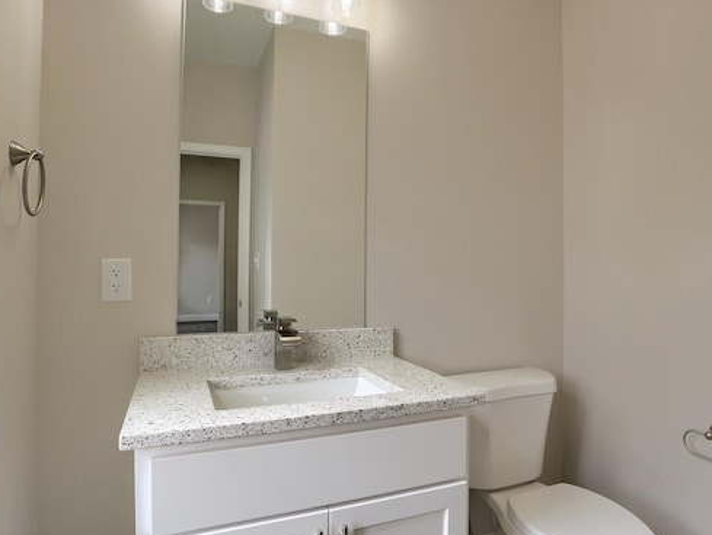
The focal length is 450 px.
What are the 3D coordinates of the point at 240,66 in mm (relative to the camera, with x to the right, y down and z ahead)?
(-356, -625, 1441)

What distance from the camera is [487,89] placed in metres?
1.76

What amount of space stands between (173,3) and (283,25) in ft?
1.05

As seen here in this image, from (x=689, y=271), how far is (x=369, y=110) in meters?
1.17

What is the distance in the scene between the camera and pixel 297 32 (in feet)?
4.96

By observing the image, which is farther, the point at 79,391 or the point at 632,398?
the point at 632,398

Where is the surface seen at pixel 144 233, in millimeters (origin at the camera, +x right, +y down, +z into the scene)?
(-617, -96, 1350)

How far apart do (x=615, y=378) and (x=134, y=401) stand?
1595 mm

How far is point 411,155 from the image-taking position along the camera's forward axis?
163 centimetres

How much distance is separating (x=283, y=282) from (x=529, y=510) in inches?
40.9

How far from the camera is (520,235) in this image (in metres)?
1.80

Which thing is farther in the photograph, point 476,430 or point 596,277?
point 596,277

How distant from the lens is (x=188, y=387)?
117 centimetres

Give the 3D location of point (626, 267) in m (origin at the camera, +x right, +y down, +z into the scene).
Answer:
(0.99, 0.00, 1.59)

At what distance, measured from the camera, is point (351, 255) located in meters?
1.55

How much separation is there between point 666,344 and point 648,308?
0.13 metres

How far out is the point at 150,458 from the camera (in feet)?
2.79

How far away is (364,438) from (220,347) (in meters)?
0.60

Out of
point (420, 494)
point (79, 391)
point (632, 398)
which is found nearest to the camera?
point (420, 494)

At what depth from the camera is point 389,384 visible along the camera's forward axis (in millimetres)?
1210

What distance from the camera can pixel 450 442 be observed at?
1.07 metres

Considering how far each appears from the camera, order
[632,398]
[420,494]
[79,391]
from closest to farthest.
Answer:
[420,494]
[79,391]
[632,398]

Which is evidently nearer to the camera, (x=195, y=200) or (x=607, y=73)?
(x=195, y=200)
